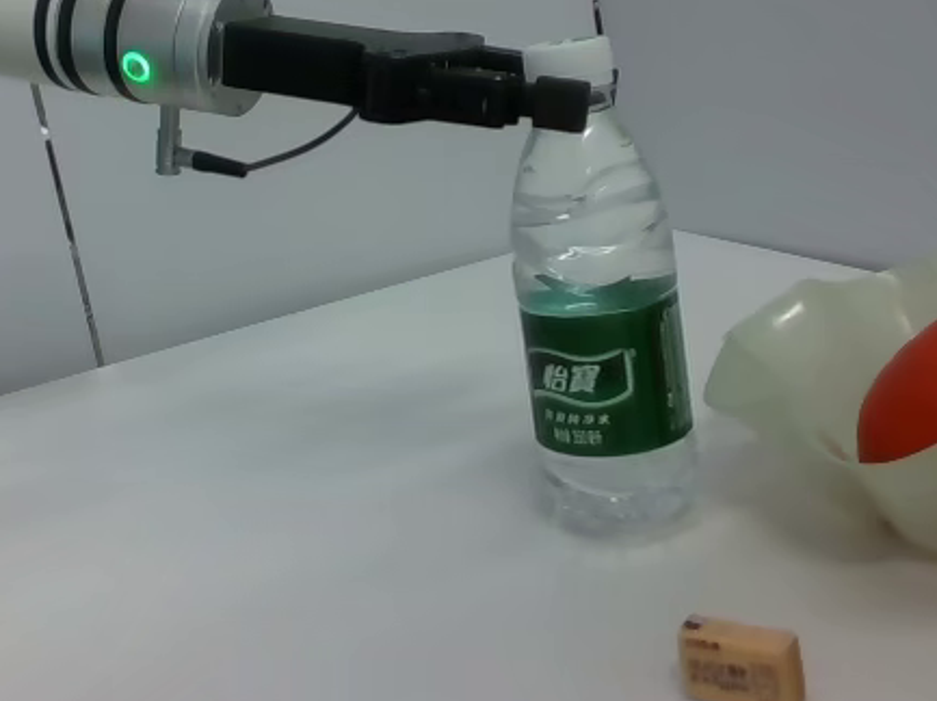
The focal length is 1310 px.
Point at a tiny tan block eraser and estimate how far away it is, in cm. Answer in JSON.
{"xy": [734, 665], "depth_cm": 37.0}
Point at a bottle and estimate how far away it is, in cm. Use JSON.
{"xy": [589, 230], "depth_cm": 47.3}
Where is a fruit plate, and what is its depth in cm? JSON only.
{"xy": [793, 373], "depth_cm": 53.6}
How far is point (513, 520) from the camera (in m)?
0.527
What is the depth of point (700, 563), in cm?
46.5
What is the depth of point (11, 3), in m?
0.535
